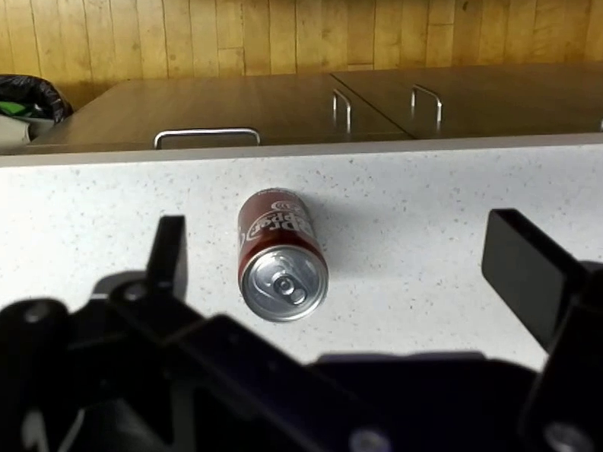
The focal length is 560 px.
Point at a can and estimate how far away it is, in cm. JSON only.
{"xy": [282, 275], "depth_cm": 33.4}
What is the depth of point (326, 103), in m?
0.80
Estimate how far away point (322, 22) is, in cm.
120.2
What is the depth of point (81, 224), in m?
0.44
